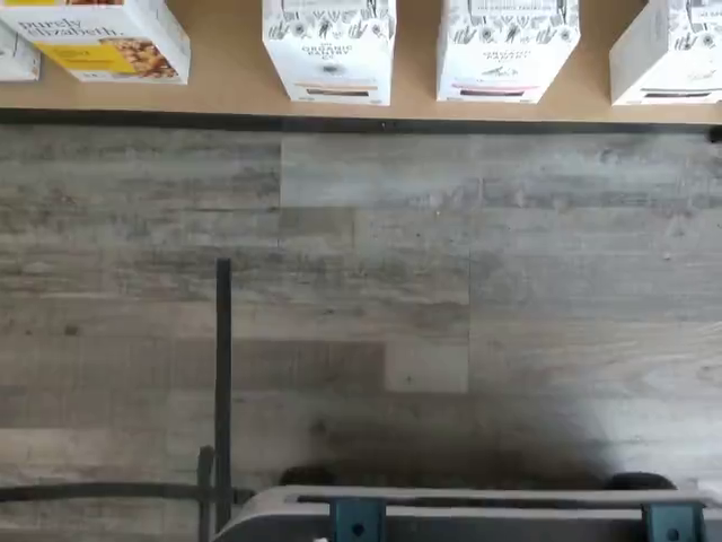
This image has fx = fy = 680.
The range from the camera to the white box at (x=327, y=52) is 66.2 cm.
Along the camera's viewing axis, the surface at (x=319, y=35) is 63.2 cm out.
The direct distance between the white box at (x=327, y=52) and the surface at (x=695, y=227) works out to 51.5 cm.
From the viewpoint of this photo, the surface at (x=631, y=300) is 85.7 cm away.
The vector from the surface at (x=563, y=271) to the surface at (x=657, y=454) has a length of 25.0 cm.
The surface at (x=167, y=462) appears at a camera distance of 86.7 cm.
